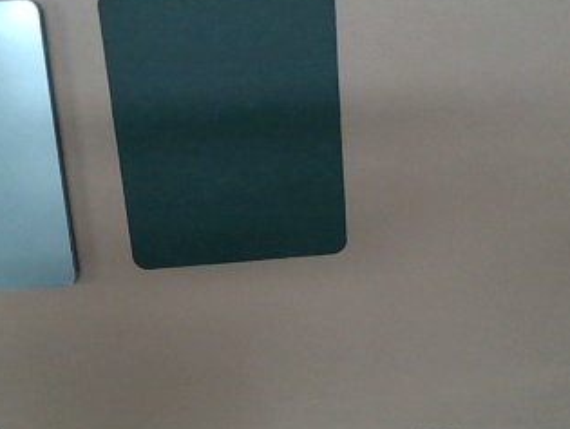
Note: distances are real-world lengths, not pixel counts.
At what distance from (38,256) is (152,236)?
8.6cm

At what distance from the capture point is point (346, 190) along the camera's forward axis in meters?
0.527

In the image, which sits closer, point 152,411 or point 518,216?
point 518,216

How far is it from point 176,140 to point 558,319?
0.335 metres

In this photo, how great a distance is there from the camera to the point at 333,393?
0.583 meters

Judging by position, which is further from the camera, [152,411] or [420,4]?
[152,411]

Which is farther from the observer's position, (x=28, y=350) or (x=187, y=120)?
(x=28, y=350)

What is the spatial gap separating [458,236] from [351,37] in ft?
0.571

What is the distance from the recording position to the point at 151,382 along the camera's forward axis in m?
0.569

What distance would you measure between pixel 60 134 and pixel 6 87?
0.162 ft

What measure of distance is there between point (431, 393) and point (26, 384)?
33.0 centimetres

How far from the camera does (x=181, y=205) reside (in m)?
0.522

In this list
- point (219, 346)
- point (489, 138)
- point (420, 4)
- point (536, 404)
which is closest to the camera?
point (420, 4)

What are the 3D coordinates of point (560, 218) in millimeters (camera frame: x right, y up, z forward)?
(210, -2, 545)

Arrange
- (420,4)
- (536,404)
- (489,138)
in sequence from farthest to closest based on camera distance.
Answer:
1. (536,404)
2. (489,138)
3. (420,4)

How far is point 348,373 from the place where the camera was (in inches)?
22.74

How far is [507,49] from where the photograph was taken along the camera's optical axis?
0.501 m

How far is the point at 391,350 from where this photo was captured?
22.57 inches

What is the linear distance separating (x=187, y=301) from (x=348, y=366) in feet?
0.464

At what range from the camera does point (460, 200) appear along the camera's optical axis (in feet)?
1.756

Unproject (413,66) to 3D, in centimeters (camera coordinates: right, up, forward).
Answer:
(9.1, 10.6, 50.0)

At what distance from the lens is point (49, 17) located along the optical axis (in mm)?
471

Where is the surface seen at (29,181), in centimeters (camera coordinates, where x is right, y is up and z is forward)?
(-18.4, 2.4, 49.8)
